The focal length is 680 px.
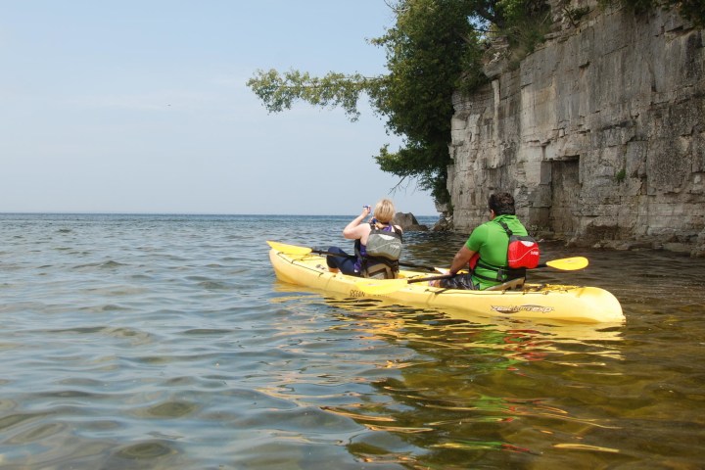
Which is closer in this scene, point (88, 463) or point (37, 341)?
point (88, 463)

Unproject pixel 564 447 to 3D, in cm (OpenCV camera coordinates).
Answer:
(100, 101, 322)

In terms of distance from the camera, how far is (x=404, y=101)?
1055 inches

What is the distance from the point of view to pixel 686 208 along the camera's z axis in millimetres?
13258

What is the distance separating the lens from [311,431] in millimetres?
3549

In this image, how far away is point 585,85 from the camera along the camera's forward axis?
16.7 meters

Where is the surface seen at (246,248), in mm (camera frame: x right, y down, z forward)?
(-3089, 384, 19812)

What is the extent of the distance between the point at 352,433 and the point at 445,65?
945 inches

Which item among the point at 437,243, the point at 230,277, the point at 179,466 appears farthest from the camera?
the point at 437,243

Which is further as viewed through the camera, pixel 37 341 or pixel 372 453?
pixel 37 341

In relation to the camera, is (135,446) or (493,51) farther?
(493,51)

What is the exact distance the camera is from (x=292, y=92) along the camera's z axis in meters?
31.5

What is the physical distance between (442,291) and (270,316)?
190 cm

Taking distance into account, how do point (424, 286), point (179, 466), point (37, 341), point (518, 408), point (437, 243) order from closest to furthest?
1. point (179, 466)
2. point (518, 408)
3. point (37, 341)
4. point (424, 286)
5. point (437, 243)

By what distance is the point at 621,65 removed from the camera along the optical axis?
50.0 ft

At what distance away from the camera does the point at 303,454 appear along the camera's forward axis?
3225mm

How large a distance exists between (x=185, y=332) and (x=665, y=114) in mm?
11392

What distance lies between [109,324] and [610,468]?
510 centimetres

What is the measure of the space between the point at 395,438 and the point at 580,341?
293cm

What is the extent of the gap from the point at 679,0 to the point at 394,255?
8.50 m

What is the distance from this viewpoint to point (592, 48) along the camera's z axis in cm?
1641

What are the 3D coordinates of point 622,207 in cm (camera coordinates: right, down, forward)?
(606, -63, 1531)

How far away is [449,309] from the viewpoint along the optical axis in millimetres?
7383
